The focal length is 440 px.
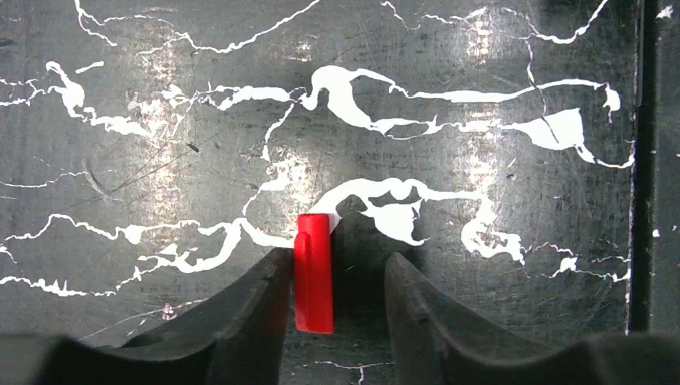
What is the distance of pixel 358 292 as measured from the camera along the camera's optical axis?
15.3cm

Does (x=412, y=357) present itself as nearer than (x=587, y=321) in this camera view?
Yes

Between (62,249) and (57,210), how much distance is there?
0.59 inches

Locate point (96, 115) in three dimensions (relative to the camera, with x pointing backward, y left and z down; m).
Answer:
(-0.162, 0.090, -0.029)

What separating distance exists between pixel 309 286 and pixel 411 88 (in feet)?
0.249

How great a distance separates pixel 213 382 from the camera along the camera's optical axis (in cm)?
6.0

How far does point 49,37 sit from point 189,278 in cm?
10.4

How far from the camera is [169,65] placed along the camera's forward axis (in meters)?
0.159

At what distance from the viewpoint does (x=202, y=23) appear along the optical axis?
0.157 meters

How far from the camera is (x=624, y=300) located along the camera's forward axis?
14.4cm

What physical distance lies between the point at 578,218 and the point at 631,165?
0.025 meters

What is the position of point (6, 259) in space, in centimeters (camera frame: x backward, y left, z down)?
(-16.6, 12.9, 2.6)

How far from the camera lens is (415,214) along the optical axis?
5.94 inches

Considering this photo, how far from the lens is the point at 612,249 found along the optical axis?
0.145m

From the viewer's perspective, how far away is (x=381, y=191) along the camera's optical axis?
152 millimetres

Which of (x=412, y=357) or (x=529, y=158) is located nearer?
(x=412, y=357)

